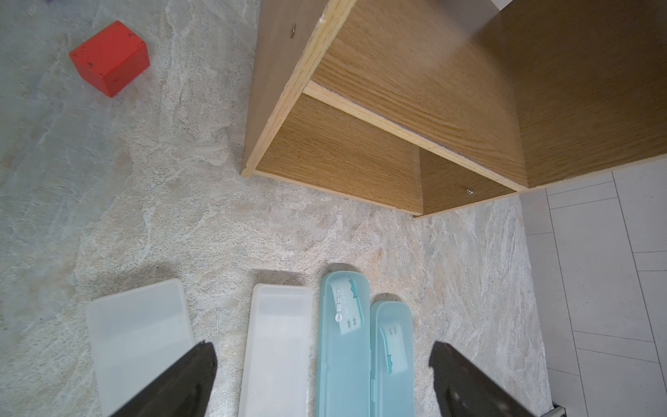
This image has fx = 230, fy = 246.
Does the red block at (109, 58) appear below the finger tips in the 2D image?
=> Nope.
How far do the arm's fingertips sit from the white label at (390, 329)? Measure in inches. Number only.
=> 11.0
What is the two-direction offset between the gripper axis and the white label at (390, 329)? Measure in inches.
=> 3.7 right and 7.9 down
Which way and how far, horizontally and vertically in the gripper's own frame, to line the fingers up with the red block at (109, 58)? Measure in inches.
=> 7.8 left and 4.5 up
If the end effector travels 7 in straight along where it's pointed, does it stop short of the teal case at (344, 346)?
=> Nope.
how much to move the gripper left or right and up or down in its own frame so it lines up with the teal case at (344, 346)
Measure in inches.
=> 1.0 right and 7.2 down
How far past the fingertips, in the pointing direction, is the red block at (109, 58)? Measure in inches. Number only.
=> 7.6
